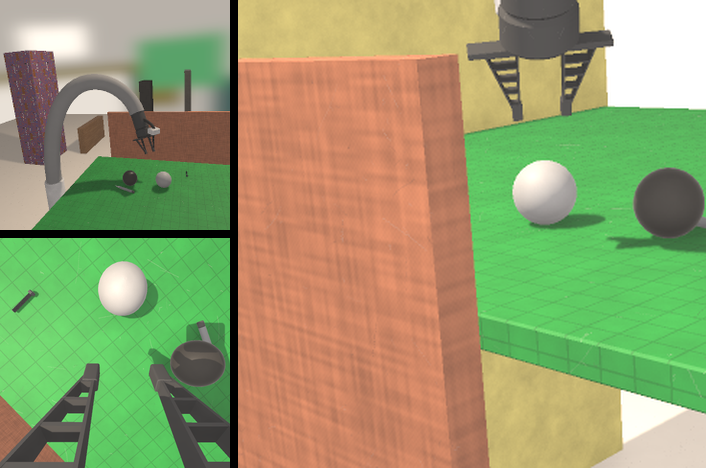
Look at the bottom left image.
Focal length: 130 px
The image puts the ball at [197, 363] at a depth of 16.1 centimeters.
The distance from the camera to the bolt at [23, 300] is 19.9 centimeters.
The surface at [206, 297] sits 22.1 centimeters from the camera.
